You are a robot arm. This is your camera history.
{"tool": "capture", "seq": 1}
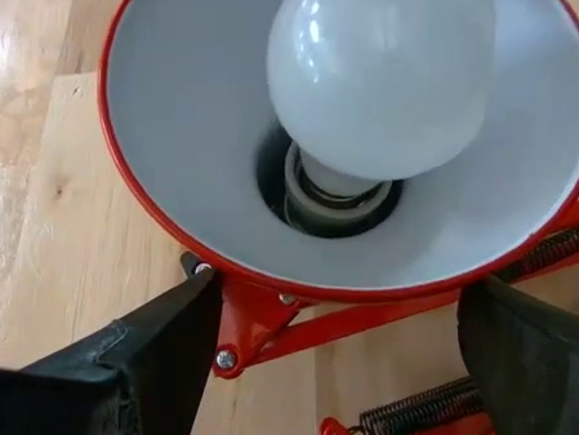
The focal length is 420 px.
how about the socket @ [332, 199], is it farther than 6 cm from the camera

yes

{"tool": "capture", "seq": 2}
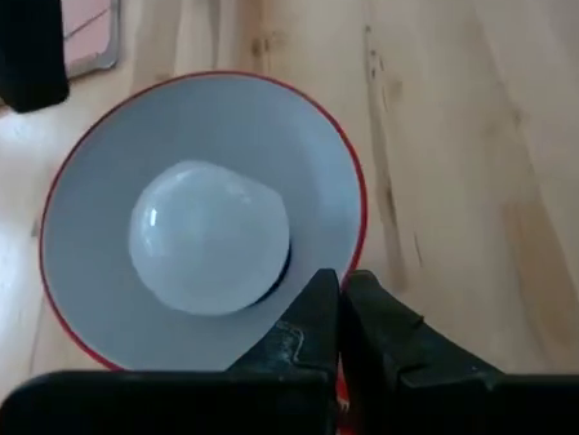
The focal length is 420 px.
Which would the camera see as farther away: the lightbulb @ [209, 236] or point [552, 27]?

point [552, 27]

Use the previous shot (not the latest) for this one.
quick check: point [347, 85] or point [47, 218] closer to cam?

point [347, 85]

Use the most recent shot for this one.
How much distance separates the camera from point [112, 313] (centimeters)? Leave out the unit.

14.0

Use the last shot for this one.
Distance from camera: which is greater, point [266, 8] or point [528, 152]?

point [266, 8]

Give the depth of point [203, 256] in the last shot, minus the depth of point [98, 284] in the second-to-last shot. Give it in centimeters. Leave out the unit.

-8.8

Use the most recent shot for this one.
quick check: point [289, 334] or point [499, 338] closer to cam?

point [289, 334]

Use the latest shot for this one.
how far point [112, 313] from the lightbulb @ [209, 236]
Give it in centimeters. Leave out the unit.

4.0

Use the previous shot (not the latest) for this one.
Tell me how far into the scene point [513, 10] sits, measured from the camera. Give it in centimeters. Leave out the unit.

11.1

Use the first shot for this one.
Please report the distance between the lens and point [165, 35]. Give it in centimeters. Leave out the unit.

12.3

